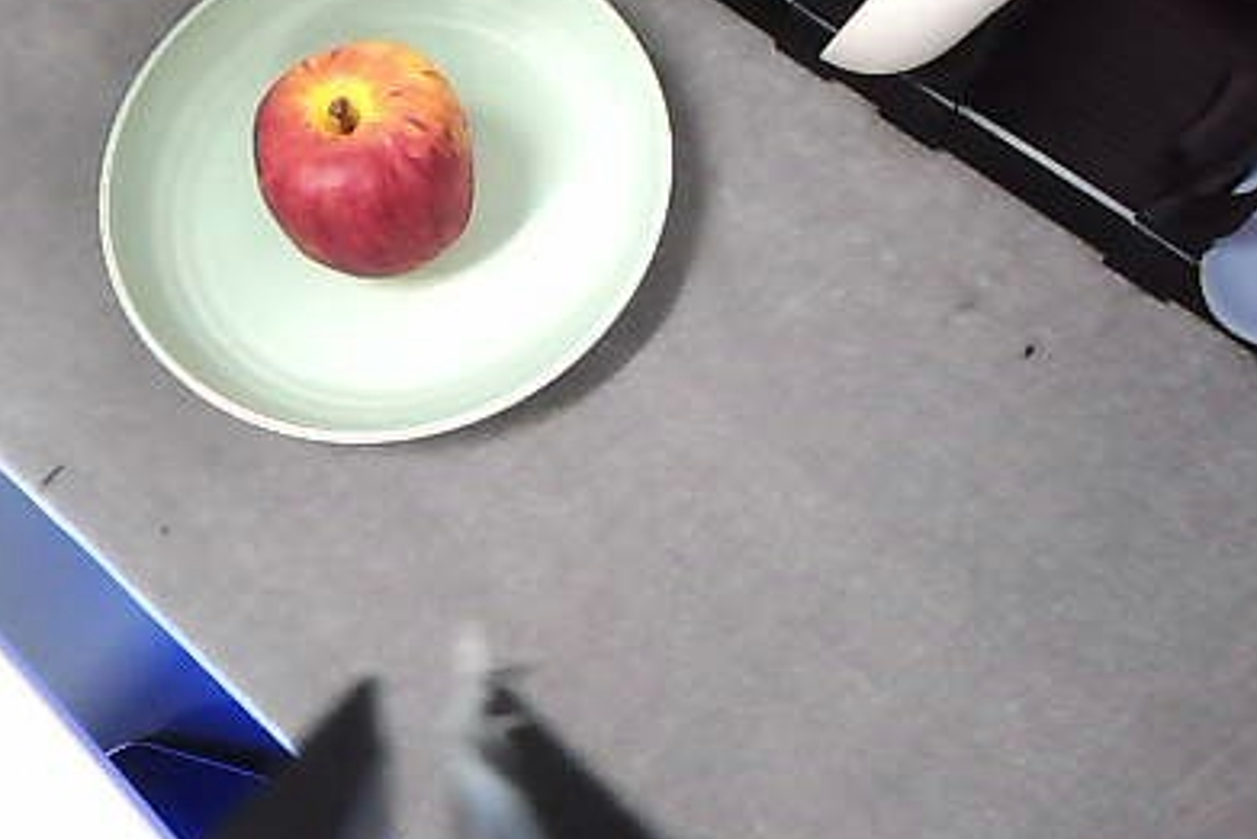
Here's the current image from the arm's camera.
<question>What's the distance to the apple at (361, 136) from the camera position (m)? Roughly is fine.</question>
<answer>Approximately 0.45m.</answer>
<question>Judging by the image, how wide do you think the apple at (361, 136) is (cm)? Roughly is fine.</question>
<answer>Around 7cm across.</answer>
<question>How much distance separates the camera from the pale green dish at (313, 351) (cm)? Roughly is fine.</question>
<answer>The camera is 50cm from the pale green dish at (313, 351).</answer>
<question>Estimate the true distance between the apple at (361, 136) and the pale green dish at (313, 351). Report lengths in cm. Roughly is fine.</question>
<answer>Somewhere around 8cm.</answer>
